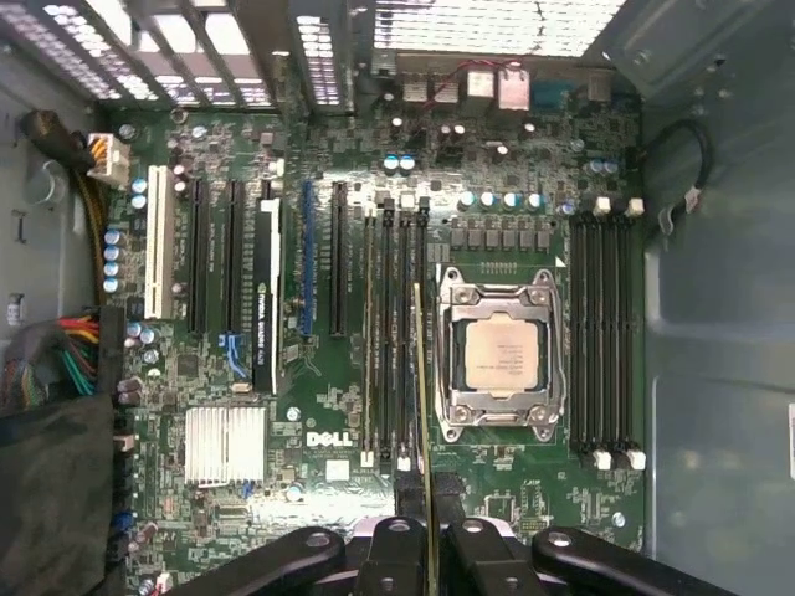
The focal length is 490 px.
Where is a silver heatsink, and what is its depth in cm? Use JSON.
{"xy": [225, 437], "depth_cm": 27.7}
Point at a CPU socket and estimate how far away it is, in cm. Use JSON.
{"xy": [498, 356], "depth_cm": 28.9}
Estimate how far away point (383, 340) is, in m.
0.290
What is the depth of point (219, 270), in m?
0.289
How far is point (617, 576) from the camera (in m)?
0.096
